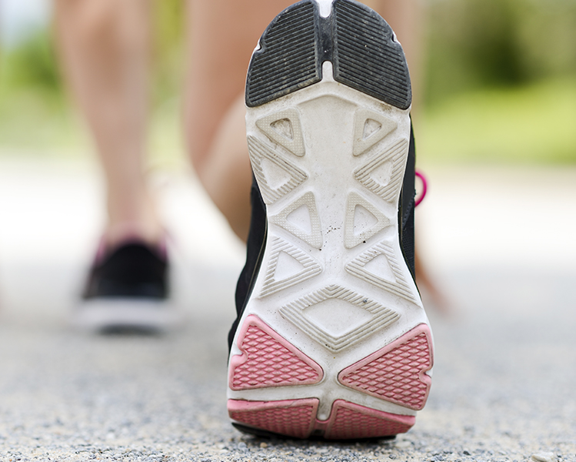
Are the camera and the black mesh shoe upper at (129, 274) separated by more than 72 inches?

no

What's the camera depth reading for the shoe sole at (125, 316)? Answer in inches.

33.5 inches

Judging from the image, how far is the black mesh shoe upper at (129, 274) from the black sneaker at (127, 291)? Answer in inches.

0.6 inches

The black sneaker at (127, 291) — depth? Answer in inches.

33.6 inches

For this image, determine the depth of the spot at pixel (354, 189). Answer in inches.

22.5 inches

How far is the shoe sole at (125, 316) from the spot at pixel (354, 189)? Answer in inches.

13.5 inches

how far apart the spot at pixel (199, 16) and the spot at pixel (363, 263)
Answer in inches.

9.1 inches

